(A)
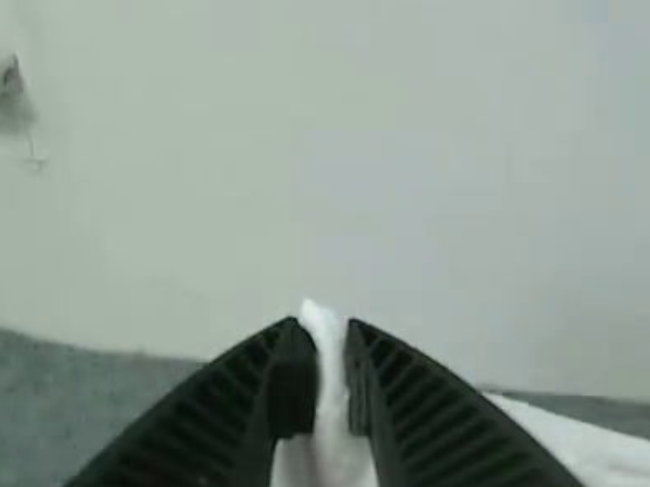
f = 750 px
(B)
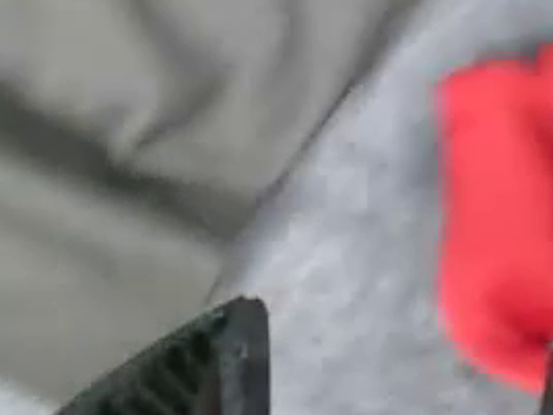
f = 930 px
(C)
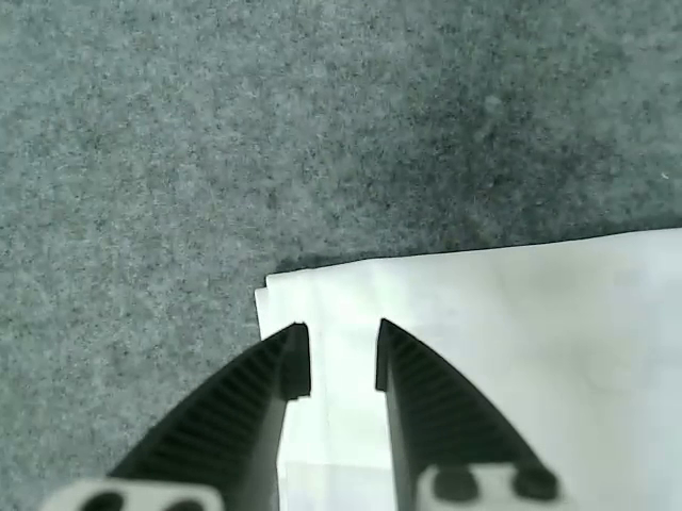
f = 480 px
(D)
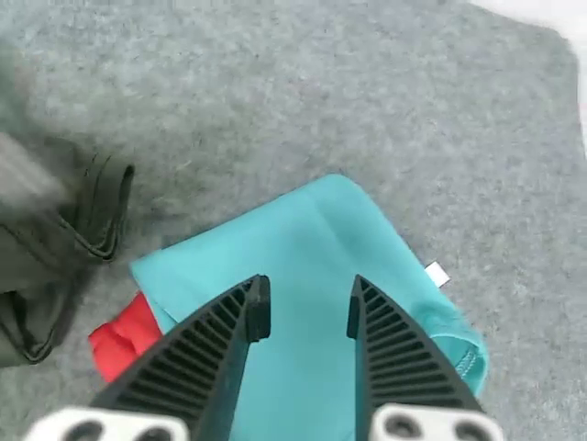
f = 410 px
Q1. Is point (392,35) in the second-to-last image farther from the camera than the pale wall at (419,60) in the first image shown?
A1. no

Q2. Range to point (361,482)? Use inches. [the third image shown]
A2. 8.3

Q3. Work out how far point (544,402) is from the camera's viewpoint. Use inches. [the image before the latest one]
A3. 8.0

